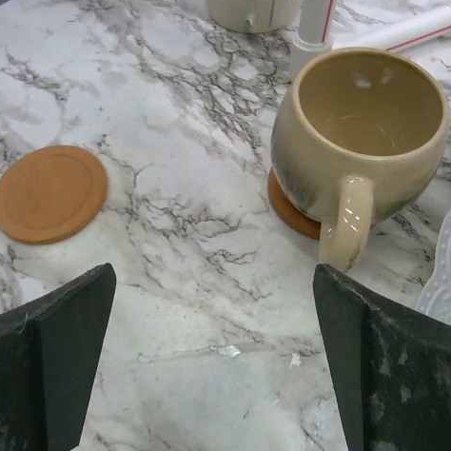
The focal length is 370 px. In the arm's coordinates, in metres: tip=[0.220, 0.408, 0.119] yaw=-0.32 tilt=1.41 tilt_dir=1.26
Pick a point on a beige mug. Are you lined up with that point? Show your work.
Beige mug: pixel (362, 123)
Where the gripper would land if lowered straight down: (225, 339)
Offset right in the picture ≈ 0.095 m
Offset up in the picture ≈ 0.129 m
Picture right, in the arm's axes = (cos(yaw), sin(yaw)) = (cos(-0.32), sin(-0.32)) = (0.949, -0.315)
Picture up, in the arm's axes = (-sin(yaw), cos(yaw)) = (0.315, 0.949)
Move = offset right × picture right + offset up × picture up = 0.095 × (0.949, -0.315) + 0.129 × (0.315, 0.949) = (0.131, 0.092) m
Goal = tip + move = (0.220, 0.408) + (0.131, 0.092) = (0.351, 0.500) m
Distance to move = √(0.131² + 0.092²) = 0.160 m
Lined up (within 0.02 m)? 0.160 ≥ 0.02, so no
